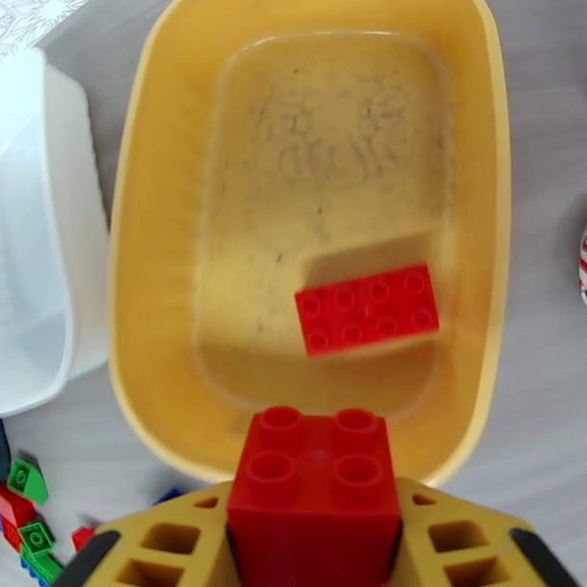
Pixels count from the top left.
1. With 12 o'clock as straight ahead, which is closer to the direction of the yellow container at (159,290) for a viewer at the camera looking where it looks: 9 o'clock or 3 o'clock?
9 o'clock
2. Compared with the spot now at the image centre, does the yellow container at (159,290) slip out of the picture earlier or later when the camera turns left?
later
